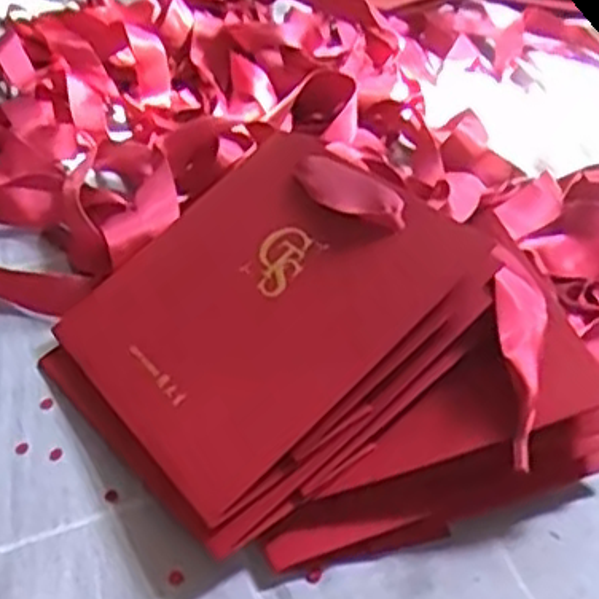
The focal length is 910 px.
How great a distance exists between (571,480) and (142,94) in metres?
0.389

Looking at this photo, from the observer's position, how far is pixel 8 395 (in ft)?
1.230

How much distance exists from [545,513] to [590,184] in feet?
0.662

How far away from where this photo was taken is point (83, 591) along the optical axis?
30.8 centimetres

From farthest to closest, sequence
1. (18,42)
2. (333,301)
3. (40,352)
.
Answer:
(18,42)
(40,352)
(333,301)

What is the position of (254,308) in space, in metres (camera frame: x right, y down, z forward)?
(-0.018, 0.003, 0.358)

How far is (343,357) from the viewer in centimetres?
32.1

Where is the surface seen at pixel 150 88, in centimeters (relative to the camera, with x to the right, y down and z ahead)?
(-10.1, -14.3, 60.6)

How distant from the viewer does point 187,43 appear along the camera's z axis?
2.057ft

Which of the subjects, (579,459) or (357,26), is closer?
(579,459)

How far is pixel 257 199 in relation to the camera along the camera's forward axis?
0.395 m

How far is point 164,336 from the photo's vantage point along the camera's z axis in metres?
0.365

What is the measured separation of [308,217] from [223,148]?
0.334ft

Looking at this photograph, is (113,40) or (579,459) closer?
(579,459)

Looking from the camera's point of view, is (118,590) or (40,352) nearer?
(118,590)

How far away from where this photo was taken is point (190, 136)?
0.496 m

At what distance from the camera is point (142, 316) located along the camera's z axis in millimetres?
376

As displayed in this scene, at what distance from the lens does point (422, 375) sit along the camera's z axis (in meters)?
0.336

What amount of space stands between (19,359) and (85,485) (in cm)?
7.9

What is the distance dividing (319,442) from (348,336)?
3.9 cm

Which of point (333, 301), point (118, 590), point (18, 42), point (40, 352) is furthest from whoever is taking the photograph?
point (18, 42)

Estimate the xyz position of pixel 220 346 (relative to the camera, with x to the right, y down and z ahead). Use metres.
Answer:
(-0.031, 0.018, 0.354)

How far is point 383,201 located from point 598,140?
337mm
